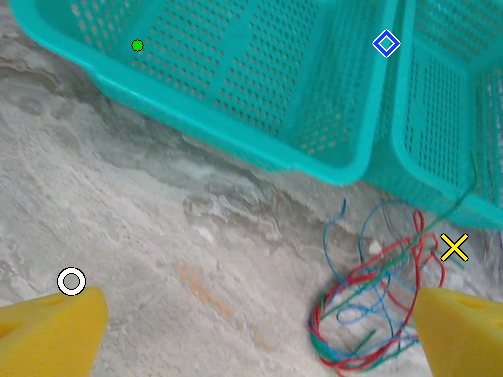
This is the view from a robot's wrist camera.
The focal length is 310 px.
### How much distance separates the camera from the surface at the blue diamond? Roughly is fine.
29 centimetres

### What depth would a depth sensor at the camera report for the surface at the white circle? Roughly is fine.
24 centimetres

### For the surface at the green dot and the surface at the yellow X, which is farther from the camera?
the surface at the yellow X

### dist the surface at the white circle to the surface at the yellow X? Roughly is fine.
44 centimetres

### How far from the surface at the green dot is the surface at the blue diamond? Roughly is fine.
24 centimetres

